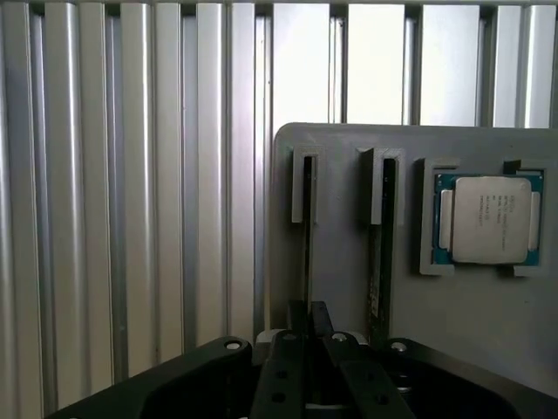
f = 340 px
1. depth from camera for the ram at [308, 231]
~0.16 m.
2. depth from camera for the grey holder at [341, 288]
~0.18 m.
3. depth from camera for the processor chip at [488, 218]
~0.16 m.
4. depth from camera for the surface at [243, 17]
~0.18 m.
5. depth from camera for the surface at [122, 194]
~0.19 m.
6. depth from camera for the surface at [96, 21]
~0.18 m.
